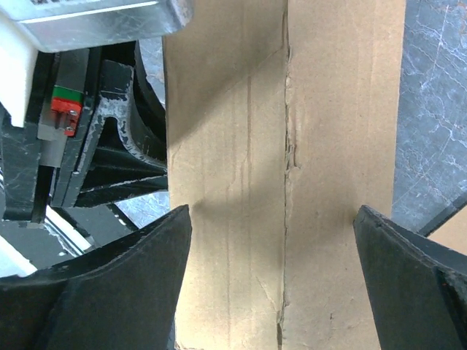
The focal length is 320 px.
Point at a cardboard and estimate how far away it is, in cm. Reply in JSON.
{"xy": [284, 74], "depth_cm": 13.9}
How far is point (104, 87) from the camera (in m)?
0.105
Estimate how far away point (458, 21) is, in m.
0.309
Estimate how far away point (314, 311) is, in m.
0.155
